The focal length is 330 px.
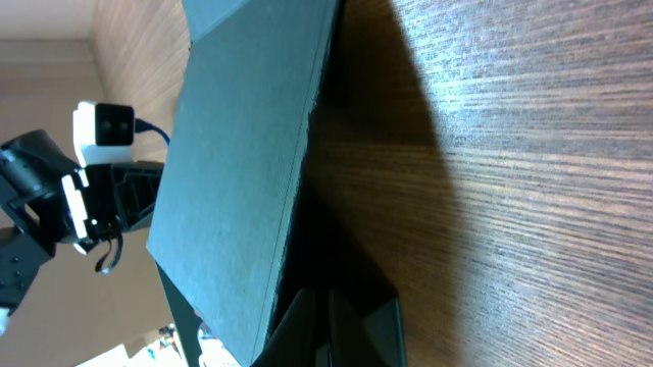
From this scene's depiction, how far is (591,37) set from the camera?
0.278 feet

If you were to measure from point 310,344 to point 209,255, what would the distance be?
0.401 ft

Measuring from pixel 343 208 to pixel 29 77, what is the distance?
0.842 m

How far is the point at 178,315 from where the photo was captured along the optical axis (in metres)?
0.287

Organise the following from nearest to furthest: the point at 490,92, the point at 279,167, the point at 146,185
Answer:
the point at 490,92 → the point at 279,167 → the point at 146,185

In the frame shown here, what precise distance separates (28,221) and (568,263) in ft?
1.426

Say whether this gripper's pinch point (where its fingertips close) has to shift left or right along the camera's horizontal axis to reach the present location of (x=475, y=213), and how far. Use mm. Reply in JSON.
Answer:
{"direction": "right", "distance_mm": 57}

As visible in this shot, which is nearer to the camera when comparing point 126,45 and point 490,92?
point 490,92

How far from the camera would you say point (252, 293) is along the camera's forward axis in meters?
0.134

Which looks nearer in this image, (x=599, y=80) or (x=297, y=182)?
(x=599, y=80)

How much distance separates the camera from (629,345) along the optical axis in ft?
0.318

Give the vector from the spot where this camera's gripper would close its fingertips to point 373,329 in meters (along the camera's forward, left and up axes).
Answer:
(0.062, -0.024, -0.035)

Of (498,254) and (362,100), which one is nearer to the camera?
(498,254)

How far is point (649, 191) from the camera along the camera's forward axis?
0.084m

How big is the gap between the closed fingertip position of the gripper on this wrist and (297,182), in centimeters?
4.6

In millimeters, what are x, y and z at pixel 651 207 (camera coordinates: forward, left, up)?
(85, -85, -6)

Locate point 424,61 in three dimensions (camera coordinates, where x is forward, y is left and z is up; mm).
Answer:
(123, -38, 45)

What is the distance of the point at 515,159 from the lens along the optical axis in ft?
0.352

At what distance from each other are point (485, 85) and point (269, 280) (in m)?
0.103

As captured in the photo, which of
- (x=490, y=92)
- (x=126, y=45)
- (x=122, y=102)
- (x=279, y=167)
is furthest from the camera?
(x=122, y=102)

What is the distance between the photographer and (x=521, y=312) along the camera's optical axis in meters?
0.120

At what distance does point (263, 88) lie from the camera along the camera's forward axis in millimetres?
159

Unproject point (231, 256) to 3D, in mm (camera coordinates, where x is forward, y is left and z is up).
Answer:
(153, 43, -34)

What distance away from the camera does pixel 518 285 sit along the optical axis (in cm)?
11.8

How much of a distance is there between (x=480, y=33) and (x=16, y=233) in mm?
416

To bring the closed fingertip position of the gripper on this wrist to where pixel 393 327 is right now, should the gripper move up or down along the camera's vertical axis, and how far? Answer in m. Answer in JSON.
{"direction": "down", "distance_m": 0.039}

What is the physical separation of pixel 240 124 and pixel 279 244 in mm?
75
